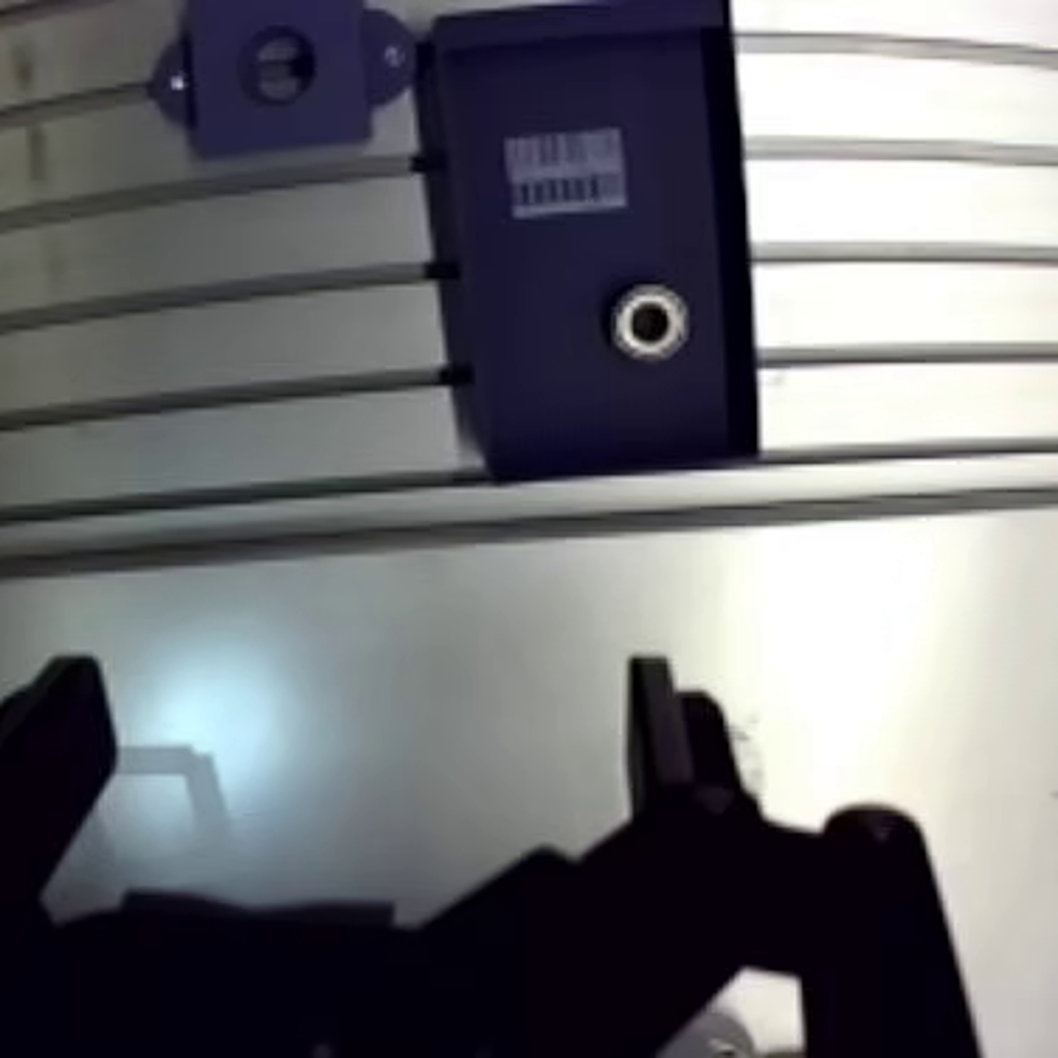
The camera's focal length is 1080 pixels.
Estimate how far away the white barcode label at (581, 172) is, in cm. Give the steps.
True size ≈ 5.0 cm
Opposite edges: (510, 179), (622, 168)
Size in pixels = √((622 - 510)² + (179 - 168)²) = 113 px
Distance from the camera = focal length · true size / size in pixels = 1080 · 5.0 / 113 = 47.8 cm
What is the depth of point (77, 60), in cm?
42.4
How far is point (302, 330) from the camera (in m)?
0.48
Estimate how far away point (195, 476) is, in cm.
50.8
